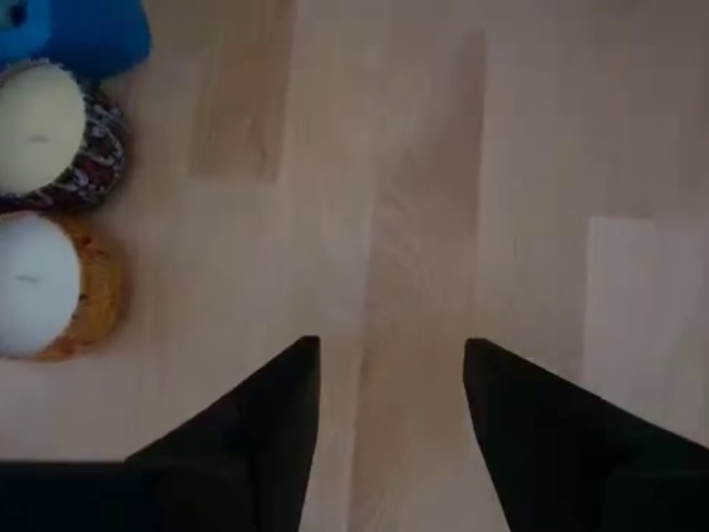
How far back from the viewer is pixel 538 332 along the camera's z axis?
0.195 metres

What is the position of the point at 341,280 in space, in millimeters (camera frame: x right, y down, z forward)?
(-6, 6, 207)

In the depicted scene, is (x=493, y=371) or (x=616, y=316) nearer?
(x=493, y=371)

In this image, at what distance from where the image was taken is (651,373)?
18.8 centimetres

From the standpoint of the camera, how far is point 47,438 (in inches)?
8.42

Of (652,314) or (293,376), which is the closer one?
(293,376)

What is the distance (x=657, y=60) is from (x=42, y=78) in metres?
0.254

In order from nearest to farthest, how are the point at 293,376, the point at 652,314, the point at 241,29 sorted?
1. the point at 293,376
2. the point at 652,314
3. the point at 241,29

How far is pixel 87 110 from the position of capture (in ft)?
0.636

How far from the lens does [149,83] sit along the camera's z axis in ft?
0.750

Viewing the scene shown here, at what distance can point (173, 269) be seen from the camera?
21.6 centimetres

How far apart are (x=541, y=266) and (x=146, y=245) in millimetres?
172

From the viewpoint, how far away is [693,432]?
0.604ft

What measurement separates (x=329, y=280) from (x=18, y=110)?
14.9 cm

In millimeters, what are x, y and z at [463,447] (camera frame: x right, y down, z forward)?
(43, 72, 193)

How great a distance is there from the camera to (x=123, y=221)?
22.2 cm

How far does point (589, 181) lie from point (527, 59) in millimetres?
58

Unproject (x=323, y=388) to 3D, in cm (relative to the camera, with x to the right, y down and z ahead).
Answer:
(-1.3, 5.1, 20.3)

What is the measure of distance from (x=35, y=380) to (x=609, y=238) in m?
0.258

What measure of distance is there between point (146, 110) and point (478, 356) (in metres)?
0.201

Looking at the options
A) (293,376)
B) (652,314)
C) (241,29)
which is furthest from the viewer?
(241,29)

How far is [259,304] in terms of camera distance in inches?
8.26
